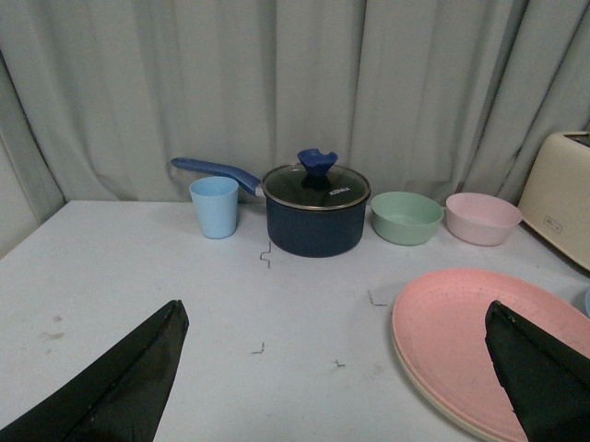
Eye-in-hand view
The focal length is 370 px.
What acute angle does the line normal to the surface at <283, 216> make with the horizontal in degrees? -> 8°
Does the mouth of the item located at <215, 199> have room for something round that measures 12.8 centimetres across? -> No
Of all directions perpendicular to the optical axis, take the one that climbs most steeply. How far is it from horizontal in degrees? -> 60°
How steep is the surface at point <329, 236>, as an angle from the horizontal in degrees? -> 84°
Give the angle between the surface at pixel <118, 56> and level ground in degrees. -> 86°
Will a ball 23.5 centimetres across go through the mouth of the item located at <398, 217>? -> No
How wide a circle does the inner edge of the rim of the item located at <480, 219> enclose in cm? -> 11.5 centimetres
